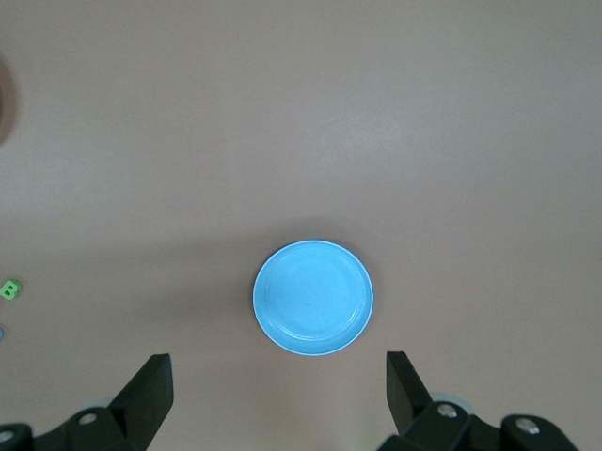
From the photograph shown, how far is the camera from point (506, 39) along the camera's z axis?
1.847ft

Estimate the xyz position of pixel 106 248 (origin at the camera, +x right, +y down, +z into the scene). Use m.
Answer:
(-0.331, 0.036, 0.611)

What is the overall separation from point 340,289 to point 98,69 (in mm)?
528

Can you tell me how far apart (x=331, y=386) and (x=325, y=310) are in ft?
0.471

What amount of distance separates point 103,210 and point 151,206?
82mm

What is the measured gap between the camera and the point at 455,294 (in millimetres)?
620

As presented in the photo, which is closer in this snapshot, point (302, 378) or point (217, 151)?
point (217, 151)

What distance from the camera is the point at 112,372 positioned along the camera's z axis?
64.1 centimetres

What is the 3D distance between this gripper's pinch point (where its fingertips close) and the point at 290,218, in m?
0.446

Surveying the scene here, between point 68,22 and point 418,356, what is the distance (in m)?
0.792

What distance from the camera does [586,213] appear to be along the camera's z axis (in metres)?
0.599

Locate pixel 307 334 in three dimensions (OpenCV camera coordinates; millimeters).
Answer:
(7, 185, 624)

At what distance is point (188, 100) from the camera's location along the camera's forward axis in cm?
57.9

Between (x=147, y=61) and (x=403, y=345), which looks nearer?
(x=147, y=61)

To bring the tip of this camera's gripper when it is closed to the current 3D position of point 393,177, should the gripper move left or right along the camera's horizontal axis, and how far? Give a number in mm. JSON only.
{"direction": "right", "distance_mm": 159}

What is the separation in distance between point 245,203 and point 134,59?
286 millimetres

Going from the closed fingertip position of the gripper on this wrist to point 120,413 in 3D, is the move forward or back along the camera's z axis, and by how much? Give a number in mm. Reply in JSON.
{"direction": "back", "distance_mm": 51}

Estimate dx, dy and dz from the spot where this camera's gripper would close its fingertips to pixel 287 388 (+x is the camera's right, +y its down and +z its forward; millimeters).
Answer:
(-17, 227, 480)

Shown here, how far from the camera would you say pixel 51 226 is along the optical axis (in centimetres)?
60.6

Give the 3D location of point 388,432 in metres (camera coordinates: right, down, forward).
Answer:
(0.154, 0.373, 0.655)

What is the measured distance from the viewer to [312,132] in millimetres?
584

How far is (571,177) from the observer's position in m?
0.591

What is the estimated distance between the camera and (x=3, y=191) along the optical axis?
1.963 ft

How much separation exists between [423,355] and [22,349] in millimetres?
707

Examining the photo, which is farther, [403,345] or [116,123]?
[403,345]
